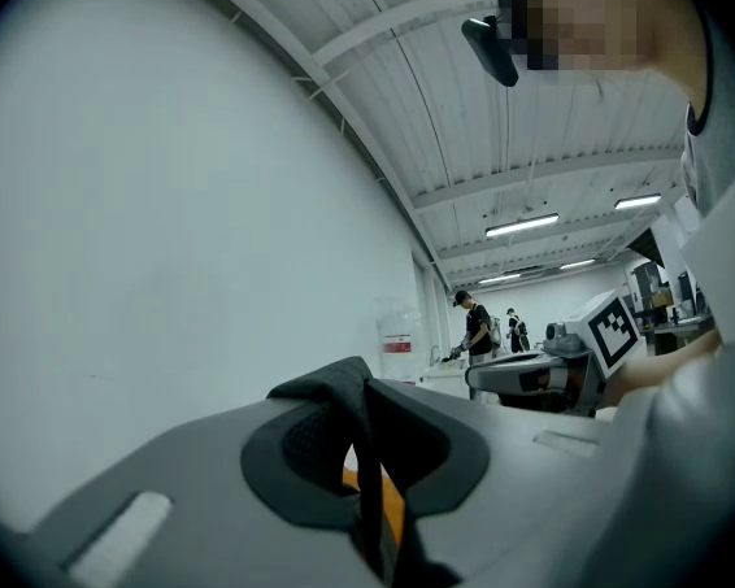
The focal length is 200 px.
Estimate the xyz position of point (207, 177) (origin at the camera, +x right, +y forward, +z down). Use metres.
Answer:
(-0.446, 0.400, -0.331)

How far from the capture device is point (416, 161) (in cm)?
173.2

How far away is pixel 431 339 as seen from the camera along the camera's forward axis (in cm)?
356.9

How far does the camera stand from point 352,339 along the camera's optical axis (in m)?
0.94

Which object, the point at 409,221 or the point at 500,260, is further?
the point at 500,260

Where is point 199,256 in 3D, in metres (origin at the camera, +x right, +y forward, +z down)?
(-0.410, 0.381, -0.092)

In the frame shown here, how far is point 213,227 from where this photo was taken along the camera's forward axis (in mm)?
419

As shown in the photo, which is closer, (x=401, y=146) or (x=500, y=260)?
(x=401, y=146)

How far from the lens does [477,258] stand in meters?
4.17

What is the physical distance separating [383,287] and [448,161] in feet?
5.02

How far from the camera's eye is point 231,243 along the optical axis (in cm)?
46.7

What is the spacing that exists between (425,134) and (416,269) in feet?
7.42

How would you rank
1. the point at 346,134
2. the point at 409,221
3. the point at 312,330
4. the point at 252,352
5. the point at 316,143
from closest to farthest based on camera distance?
1. the point at 252,352
2. the point at 312,330
3. the point at 316,143
4. the point at 346,134
5. the point at 409,221

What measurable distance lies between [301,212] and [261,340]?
1.768ft

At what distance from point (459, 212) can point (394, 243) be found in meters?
1.41

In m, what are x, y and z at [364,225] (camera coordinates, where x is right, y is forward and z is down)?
(-0.019, 1.308, -0.476)

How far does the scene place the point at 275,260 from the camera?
60.5 cm

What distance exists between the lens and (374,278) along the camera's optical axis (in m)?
1.30

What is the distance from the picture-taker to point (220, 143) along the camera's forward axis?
43.0cm

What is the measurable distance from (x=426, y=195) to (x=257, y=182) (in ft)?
6.89

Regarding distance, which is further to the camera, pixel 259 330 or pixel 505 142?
pixel 505 142

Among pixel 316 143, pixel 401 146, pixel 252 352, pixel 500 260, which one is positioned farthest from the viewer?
pixel 500 260

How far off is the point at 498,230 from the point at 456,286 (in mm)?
2949
